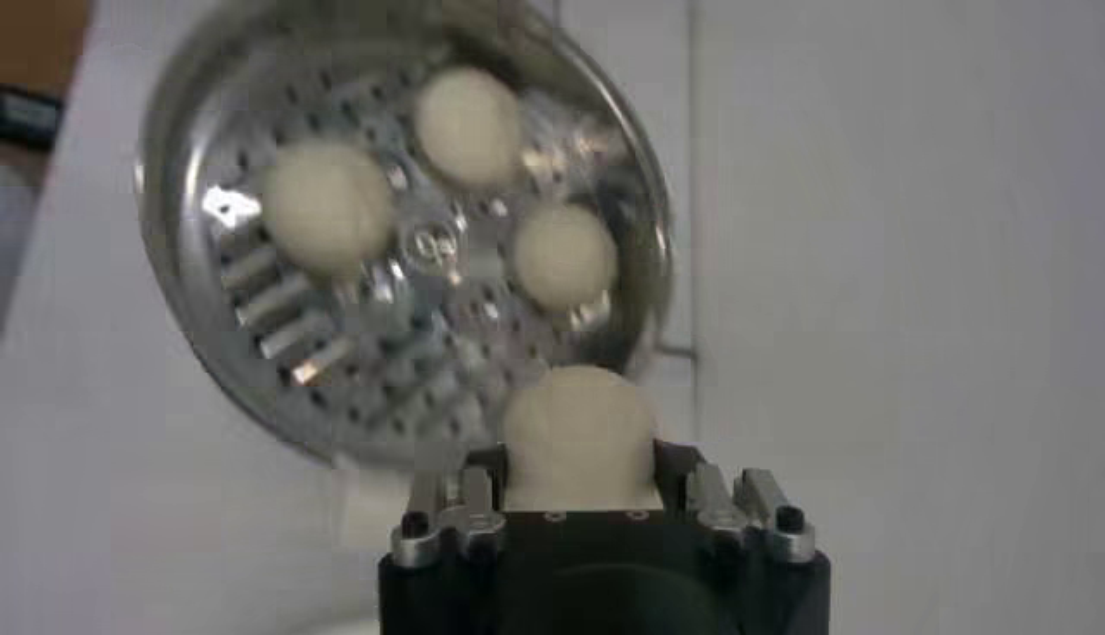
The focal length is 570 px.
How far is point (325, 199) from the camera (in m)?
0.309
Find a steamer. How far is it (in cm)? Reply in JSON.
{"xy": [225, 326], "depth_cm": 31.3}
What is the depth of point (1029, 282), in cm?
38.2
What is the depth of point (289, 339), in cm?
33.1
